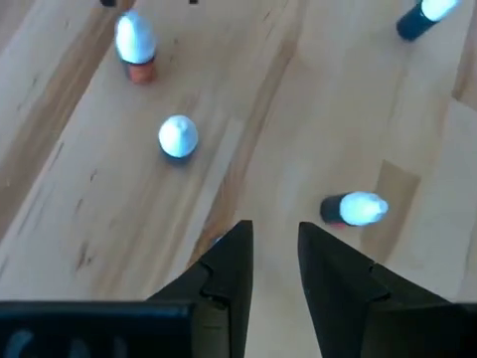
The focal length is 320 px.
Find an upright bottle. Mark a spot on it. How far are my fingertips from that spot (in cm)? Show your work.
Where the fingertips would meet: pixel (281, 238), depth ≈ 11.0 cm
Upright bottle: pixel (178, 136), depth ≈ 14.3 cm
Ahead = object depth − fingertip depth = 14.3 − 11.0 = 3.3 cm
Right of the fingertips ≈ -4.3 cm
Down from the fingertips ≈ -3.9 cm
Total distance = √(ahead² + right² + down²) = √(3.3² + (-4.3)² + (-3.9)²) = 6.7 cm
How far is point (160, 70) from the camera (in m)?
0.187
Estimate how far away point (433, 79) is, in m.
0.239
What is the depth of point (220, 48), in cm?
19.8
